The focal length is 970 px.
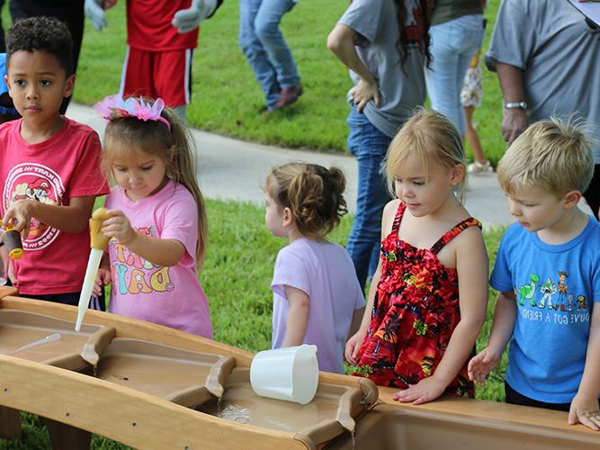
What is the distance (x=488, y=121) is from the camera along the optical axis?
8086mm

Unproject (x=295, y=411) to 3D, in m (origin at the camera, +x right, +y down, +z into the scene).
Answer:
(-0.01, 0.48, 2.46)

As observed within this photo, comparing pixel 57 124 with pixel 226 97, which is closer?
pixel 57 124

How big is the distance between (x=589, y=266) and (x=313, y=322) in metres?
0.87

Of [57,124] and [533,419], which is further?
[57,124]

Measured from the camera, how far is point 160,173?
10.0ft

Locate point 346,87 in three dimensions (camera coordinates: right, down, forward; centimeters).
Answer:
(44, -129, 913)

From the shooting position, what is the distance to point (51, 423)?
116 inches

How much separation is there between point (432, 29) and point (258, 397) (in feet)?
13.2

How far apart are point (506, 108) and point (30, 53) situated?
6.06ft

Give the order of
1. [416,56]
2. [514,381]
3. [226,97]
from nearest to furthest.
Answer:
1. [514,381]
2. [416,56]
3. [226,97]

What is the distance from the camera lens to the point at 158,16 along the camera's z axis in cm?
620

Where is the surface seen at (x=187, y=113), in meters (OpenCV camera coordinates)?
(-0.99, -0.97, 8.45)

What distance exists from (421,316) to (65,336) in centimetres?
105

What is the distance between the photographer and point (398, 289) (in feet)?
9.14

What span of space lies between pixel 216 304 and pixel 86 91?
508 cm

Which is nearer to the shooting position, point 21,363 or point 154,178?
point 21,363

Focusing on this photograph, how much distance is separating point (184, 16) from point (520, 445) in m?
4.29

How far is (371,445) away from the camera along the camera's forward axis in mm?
2441

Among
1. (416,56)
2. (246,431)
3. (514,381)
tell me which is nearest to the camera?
(246,431)

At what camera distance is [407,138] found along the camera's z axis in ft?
8.90

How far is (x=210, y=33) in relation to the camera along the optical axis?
11.5 m

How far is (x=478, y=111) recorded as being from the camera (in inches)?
335
